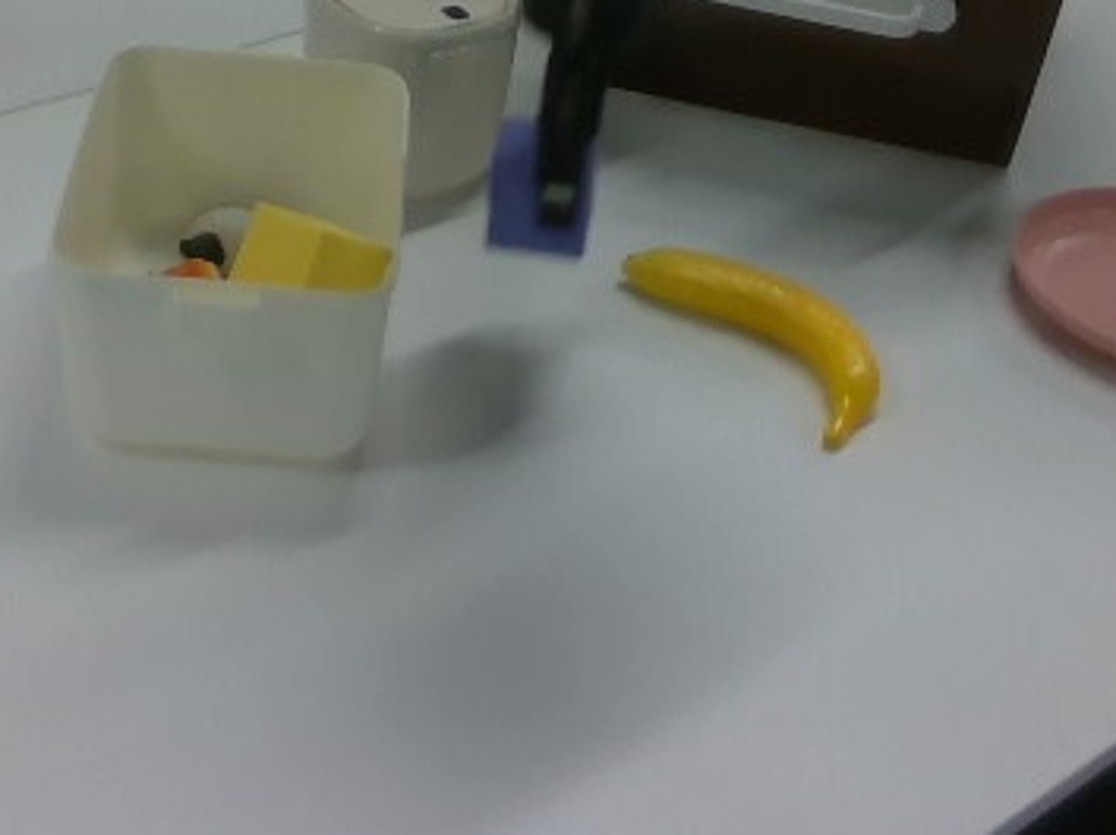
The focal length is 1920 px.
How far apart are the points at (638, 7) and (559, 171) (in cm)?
10.4
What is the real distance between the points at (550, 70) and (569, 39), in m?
0.040
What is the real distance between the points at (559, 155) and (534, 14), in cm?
7.8
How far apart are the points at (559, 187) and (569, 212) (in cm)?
3.4
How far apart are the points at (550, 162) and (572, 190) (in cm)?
2.3
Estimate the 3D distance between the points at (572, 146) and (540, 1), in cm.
8.0
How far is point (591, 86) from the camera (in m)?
1.041
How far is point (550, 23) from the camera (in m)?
1.031
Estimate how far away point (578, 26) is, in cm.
102.3
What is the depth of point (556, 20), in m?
1.027
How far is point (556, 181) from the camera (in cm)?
105.8
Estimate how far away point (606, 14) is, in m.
1.018
